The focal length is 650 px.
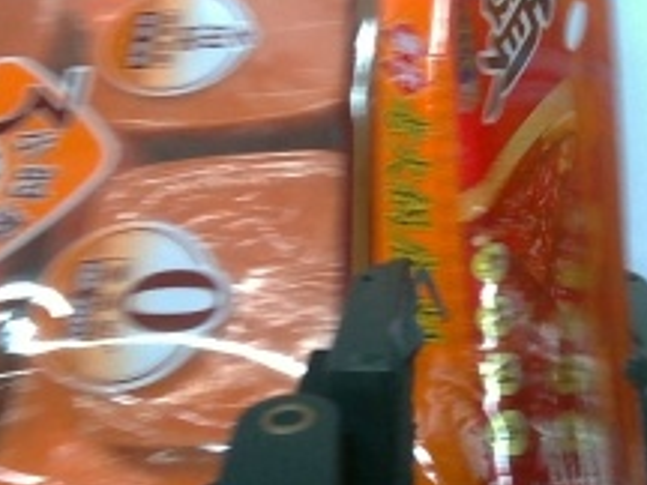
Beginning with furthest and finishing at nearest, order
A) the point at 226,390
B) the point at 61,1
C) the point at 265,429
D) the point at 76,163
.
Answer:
the point at 61,1 → the point at 76,163 → the point at 226,390 → the point at 265,429

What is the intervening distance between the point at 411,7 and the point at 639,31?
0.07 meters

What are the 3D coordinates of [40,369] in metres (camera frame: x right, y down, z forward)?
(-0.053, 0.025, 0.135)

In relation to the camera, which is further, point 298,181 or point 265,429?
point 298,181

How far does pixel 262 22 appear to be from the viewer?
0.16 m

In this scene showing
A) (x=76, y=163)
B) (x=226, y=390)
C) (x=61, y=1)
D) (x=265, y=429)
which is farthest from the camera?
(x=61, y=1)

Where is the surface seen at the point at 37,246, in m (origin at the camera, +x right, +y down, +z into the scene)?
(-0.057, 0.001, 0.144)

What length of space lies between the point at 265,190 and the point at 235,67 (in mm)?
32

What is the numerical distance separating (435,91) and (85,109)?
79 millimetres

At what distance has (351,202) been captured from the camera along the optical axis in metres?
0.14

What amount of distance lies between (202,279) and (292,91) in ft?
0.15

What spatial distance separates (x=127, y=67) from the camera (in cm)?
16.1

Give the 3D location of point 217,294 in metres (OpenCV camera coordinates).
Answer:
(-0.020, 0.011, 0.135)

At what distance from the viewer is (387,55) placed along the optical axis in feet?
0.48

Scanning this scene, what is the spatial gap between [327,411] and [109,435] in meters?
0.07

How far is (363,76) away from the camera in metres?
0.15

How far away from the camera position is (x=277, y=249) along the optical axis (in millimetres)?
137

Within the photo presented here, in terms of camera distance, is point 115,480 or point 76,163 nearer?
point 115,480

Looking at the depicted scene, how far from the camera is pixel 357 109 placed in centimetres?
14.7

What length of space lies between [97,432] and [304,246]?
5.3 cm

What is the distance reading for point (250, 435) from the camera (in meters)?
0.07

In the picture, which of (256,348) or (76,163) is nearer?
(256,348)

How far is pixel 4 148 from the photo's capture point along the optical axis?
0.514 ft
